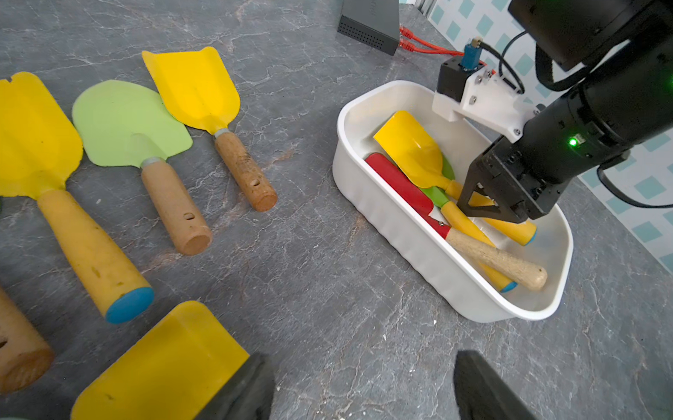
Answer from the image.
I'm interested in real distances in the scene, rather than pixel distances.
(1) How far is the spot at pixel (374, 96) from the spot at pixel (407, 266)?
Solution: 16.4 cm
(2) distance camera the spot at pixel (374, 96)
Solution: 28.8 cm
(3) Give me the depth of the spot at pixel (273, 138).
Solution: 31.0 cm
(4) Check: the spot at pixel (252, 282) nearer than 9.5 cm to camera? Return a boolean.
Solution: false
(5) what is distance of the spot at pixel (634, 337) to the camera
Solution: 32.0 cm
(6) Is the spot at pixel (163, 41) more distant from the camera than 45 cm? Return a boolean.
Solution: false
